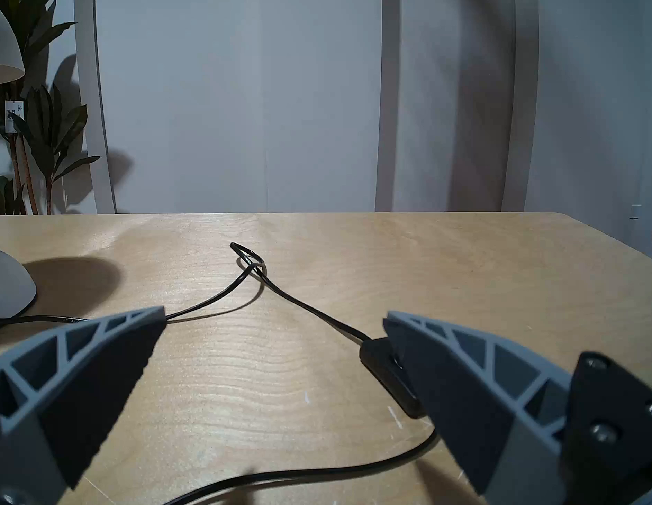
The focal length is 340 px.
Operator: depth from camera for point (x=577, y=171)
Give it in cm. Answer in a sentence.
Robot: Relative to the camera, point (x=577, y=171) sits at a depth of 180.6 centimetres.
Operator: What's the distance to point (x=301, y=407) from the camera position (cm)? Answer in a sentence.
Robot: The depth of point (x=301, y=407) is 20.4 centimetres.
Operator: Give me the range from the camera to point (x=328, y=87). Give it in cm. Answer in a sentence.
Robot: The range from the camera to point (x=328, y=87) is 140.8 centimetres.
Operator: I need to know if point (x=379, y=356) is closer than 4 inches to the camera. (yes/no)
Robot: No
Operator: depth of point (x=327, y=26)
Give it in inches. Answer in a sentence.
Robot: From the viewpoint of this photo, point (x=327, y=26) is 51.6 inches away.
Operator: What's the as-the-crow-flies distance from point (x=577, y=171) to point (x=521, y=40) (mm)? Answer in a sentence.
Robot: The actual distance between point (x=577, y=171) and point (x=521, y=40) is close to 772 millimetres.
